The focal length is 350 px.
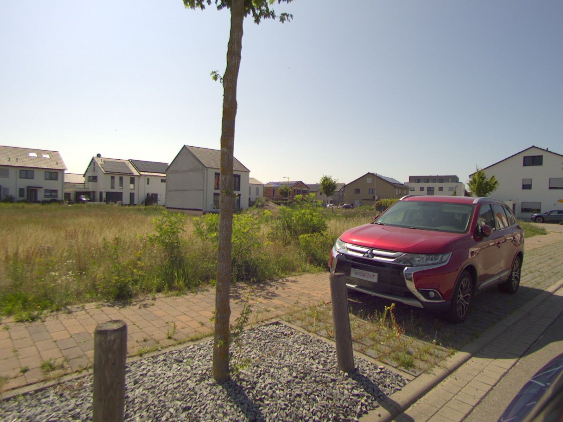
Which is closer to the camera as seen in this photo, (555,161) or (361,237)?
(361,237)

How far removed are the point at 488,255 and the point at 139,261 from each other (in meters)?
5.37

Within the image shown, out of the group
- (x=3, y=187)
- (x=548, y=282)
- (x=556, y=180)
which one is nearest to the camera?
(x=548, y=282)

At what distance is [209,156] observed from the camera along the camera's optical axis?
170 ft

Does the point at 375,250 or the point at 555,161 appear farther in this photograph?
the point at 555,161

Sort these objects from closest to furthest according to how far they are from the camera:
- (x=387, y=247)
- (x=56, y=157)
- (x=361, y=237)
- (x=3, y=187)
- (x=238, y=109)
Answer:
1. (x=238, y=109)
2. (x=387, y=247)
3. (x=361, y=237)
4. (x=3, y=187)
5. (x=56, y=157)

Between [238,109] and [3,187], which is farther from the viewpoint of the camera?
[3,187]

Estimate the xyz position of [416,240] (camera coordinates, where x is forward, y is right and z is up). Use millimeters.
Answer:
(4604, 1724, -356)

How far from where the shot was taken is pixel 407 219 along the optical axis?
273 inches

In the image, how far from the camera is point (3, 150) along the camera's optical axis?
54529mm

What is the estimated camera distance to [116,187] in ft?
207

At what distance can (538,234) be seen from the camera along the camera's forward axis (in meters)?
21.4

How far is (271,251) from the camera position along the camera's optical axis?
745 centimetres

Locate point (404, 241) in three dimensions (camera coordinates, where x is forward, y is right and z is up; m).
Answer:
(4.55, 1.56, -0.38)

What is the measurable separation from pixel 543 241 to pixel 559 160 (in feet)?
114

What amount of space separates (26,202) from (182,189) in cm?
2384

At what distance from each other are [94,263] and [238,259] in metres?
2.45

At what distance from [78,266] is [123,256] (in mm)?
766

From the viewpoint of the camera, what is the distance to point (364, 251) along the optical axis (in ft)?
15.5

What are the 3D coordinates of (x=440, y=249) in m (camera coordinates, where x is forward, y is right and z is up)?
(4.41, 1.93, -0.45)

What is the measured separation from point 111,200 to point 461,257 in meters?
67.2

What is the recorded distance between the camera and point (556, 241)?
57.7 ft

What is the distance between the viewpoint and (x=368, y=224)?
558 centimetres
